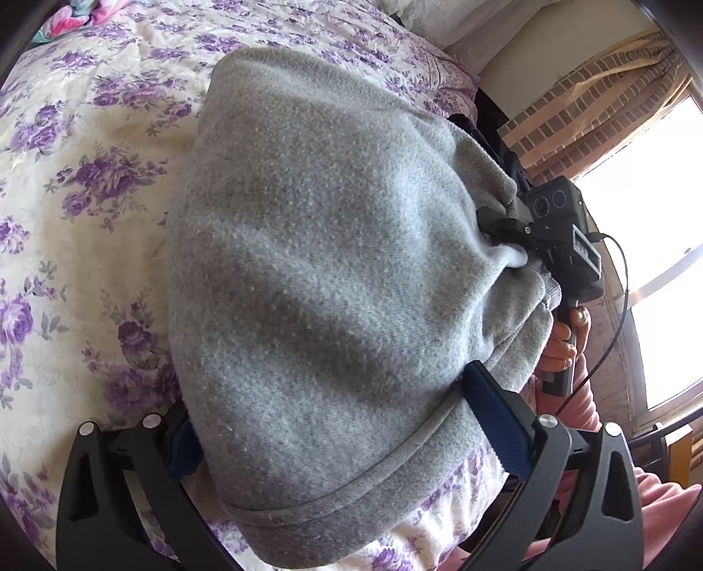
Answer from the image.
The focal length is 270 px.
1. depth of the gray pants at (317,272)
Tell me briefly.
About 75 millimetres from the camera.
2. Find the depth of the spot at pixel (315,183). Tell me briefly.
Its depth is about 80 millimetres.
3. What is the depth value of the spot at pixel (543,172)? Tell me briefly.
I'd estimate 639 millimetres.
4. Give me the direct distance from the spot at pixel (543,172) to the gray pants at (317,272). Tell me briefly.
Around 928 millimetres, point to point.
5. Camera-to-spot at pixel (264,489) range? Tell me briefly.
The camera is 58 millimetres from the spot at pixel (264,489).
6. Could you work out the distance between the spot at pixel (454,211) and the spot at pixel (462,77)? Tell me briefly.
Somewhere around 879 millimetres.
